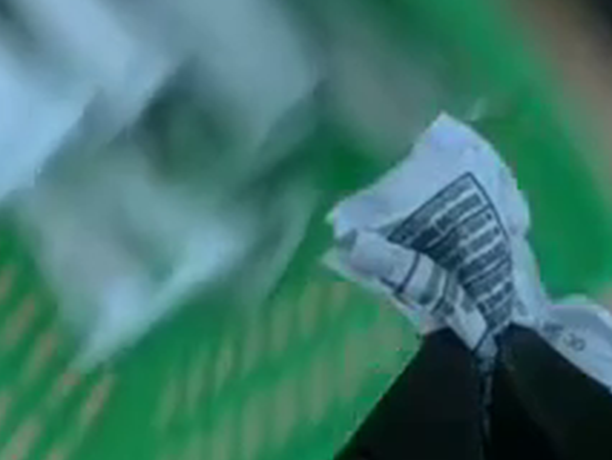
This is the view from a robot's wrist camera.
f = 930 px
From the camera, how far is the spot at pixel [535, 119] (cm)? Number only.
Answer:
12.7
Please give distance of the spot at pixel [323, 406] from the spot at pixel [475, 248]. Use cm. Number only.
Answer:
5.1
Estimate how far the spot at pixel [73, 44] lies from the spot at pixel [570, 139] in the physical scene. Use cm. Number only.
Answer:
7.5
How much farther into the scene does the spot at pixel [104, 375] lie than the spot at pixel [570, 139] (cm)? Number only.
Answer:
6.6
By what amount is the spot at pixel [323, 406] deeper than the spot at pixel [475, 248] (cm)? Number only.
Answer:
4.1
What distance separates the spot at pixel [73, 44] from the camera (cm)? Number only.
Answer:
14.3
What is the depth value of the spot at pixel [538, 257] (cm)? Number only.
Answer:
13.5
Distance between the spot at pixel [535, 119] and the spot at pixel [104, 375] please
Use cm. Number only.
Answer:
10.7
